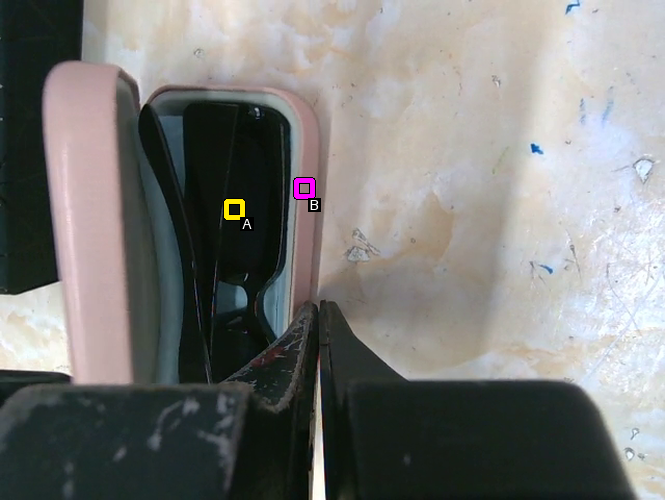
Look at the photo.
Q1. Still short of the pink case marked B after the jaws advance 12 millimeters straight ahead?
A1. Yes.

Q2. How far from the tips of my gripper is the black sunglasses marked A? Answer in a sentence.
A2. Distance is 47 millimeters.

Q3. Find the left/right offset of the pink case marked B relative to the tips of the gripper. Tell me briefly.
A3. Looks like 6 millimeters to the left.

